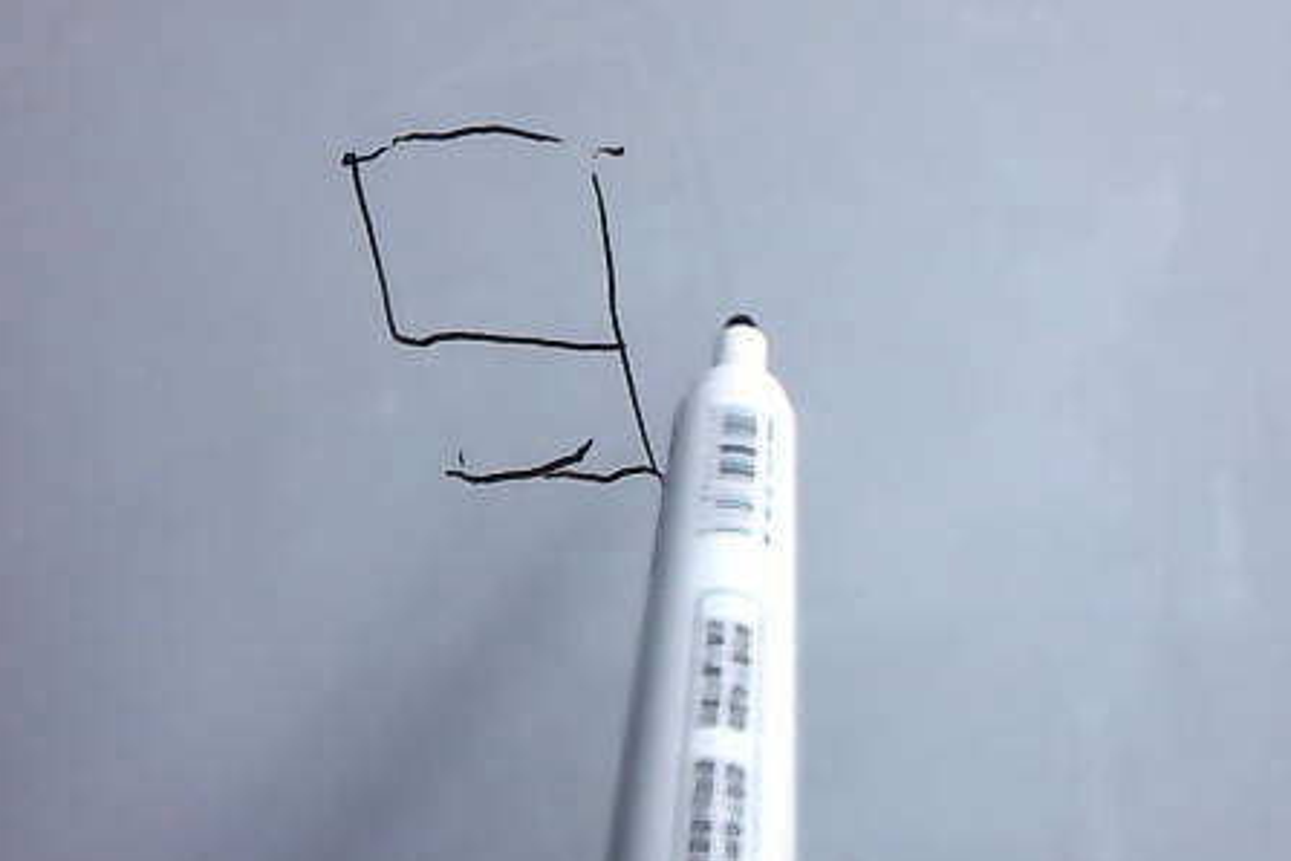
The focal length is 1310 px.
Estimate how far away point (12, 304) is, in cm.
39.1
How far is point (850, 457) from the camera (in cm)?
38.1
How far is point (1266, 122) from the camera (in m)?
0.33
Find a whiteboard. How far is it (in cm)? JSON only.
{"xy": [1101, 117], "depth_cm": 33.0}
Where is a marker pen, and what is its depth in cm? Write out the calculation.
Pixel: (706, 720)
Edges: (626, 732), (796, 749)
Size in pixels = sqrt((796 - 626)^2 + (749 - 732)^2) = 171 px
Physical size ≈ 1.4 cm
Depth = focal length * physical size / size in pixels = 1310 * 1.4 / 171 = 10.7 cm
